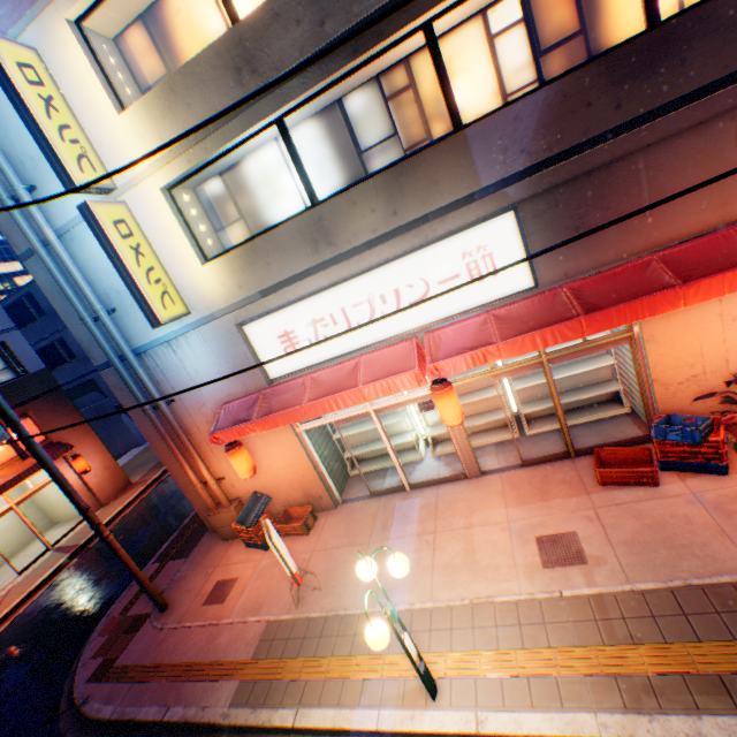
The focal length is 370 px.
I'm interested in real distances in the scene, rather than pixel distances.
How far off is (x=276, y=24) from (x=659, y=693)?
34.5 ft

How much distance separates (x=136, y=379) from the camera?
948 cm

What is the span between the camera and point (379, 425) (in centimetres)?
866

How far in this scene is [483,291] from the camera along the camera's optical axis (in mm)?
7082

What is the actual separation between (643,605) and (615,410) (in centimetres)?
469

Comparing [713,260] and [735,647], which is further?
[713,260]

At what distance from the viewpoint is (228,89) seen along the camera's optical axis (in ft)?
21.1

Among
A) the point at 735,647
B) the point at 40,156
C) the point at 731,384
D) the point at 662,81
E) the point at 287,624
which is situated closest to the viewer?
the point at 735,647

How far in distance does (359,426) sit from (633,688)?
737 centimetres

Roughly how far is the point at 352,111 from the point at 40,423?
1808 centimetres

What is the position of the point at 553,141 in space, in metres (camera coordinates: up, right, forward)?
(3.55, 2.89, 5.76)

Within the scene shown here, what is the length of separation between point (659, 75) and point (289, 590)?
10939mm

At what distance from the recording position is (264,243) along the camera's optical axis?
7.37 meters

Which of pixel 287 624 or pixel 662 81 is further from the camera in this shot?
pixel 287 624

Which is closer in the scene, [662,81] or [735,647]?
[735,647]

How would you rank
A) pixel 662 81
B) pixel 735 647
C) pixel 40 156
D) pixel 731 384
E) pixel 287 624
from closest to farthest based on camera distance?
pixel 735 647, pixel 662 81, pixel 731 384, pixel 287 624, pixel 40 156

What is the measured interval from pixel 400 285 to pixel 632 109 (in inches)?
171

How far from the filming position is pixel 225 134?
6719 mm

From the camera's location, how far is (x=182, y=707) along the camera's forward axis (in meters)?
6.44

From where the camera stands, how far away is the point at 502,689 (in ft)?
15.8

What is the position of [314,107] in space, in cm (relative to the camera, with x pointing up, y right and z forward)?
(487, -100, 689)

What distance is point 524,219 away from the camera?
21.4 feet

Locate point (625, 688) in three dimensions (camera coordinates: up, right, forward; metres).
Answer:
(-3.76, 3.03, 4.33)
